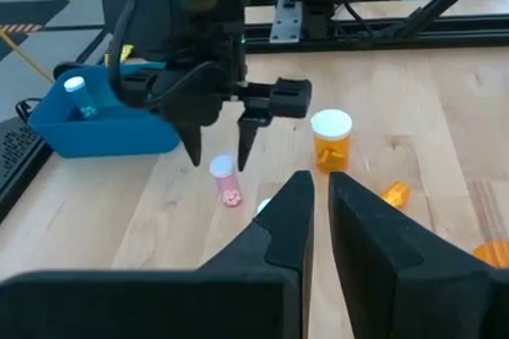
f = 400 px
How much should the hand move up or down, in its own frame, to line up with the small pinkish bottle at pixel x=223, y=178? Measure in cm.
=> The gripper should go 14 centimetres down.
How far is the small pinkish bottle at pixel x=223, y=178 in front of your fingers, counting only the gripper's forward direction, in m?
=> Still 0.27 metres.
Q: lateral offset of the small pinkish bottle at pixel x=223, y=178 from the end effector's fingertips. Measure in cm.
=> Looks like 7 centimetres to the left.
